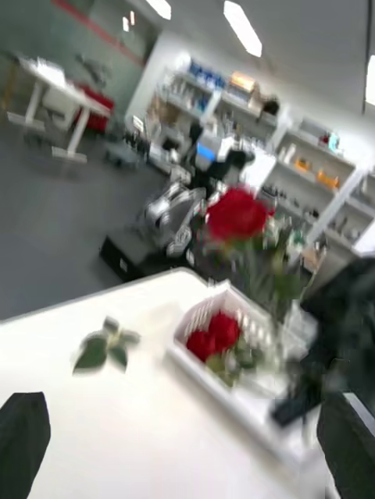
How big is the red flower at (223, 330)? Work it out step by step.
Physical span: about 8.7 cm
Edge pixels: (218, 313), (229, 347)
Span in pixels = sqrt((229 - 218)^2 + (347 - 313)^2) = 36 px
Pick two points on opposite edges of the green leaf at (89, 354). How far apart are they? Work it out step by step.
Physical span: about 4.4 cm
Edge pixels: (82, 351), (104, 360)
Span in pixels = sqrt((104 - 82)^2 + (360 - 351)^2) = 24 px
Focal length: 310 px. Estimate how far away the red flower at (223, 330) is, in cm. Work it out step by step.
Depth = focal length * physical span / span in pixels = 310 * 8.7 / 36 = 74.9 cm
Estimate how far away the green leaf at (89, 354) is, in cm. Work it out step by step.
Depth = focal length * physical span / span in pixels = 310 * 4.4 / 24 = 56.8 cm
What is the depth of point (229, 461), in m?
0.516
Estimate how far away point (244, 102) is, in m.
5.682
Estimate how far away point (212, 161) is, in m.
2.357
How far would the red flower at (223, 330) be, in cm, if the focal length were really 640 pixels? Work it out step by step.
Depth = focal length * physical span / span in pixels = 640 * 8.7 / 36 = 154.7 cm
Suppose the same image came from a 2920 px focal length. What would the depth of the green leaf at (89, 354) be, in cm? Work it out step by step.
Depth = focal length * physical span / span in pixels = 2920 * 4.4 / 24 = 535.3 cm
